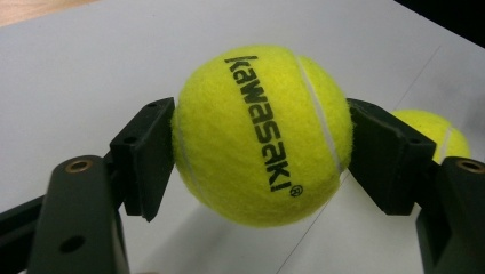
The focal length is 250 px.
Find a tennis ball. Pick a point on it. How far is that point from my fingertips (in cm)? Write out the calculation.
Where the fingertips would meet: at (253, 126), depth ≈ 10.8 cm
Tennis ball: at (261, 122), depth ≈ 5.9 cm
Forward = object depth - fingertip depth = 5.9 - 10.8 = -4.9 cm
Right of the fingertips ≈ 0.0 cm
Down from the fingertips ≈ 0.1 cm
Distance = sqrt(forward^2 + right^2 + down^2) = sqrt((-4.9)^2 + 0.0^2 + 0.1^2) = 4.9 cm
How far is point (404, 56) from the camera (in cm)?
31.8
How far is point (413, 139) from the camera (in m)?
0.07
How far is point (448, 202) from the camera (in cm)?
6.0
